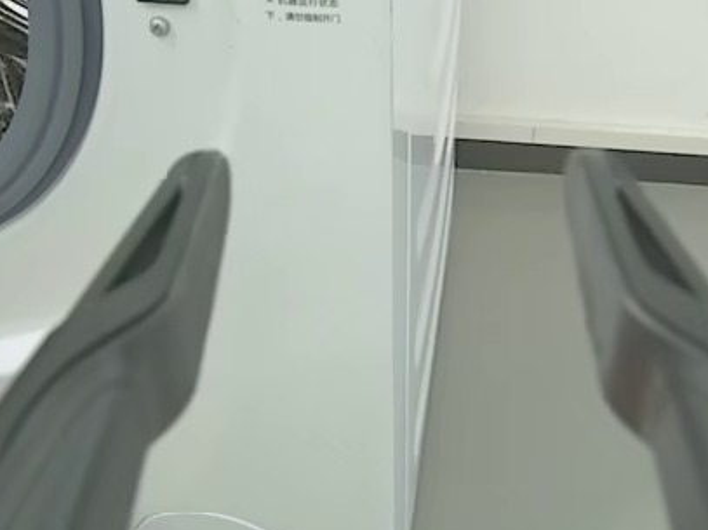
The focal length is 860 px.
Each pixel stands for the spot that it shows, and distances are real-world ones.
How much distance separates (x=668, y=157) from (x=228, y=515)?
706mm

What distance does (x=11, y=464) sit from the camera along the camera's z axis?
0.073 meters

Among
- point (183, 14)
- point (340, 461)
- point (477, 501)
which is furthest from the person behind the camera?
point (477, 501)

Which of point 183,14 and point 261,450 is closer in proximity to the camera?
point 183,14

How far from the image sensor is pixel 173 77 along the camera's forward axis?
1.252 feet

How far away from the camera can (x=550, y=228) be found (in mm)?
998

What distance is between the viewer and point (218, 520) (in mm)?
572

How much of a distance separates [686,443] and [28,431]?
0.192 ft

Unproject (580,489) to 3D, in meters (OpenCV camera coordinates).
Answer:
(0.187, 0.183, 0.737)

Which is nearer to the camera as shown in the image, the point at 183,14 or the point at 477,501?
the point at 183,14

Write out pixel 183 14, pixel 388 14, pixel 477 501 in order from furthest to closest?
pixel 477 501 → pixel 183 14 → pixel 388 14

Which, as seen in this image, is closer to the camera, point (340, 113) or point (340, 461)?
point (340, 113)

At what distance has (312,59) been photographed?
1.121 feet

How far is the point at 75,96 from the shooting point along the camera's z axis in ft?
1.301

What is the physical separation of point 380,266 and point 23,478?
1.114 ft

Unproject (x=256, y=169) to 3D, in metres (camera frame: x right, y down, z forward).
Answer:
(-0.044, -0.043, 0.383)

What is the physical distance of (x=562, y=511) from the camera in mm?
723

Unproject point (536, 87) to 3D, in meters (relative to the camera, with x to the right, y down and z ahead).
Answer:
(0.219, -0.213, 1.005)

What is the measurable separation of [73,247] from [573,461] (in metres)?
0.480

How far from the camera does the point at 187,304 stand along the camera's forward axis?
92mm

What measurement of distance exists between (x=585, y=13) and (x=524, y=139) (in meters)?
0.181

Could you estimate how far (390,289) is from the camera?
1.375 feet

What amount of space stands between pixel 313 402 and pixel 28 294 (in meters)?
0.171
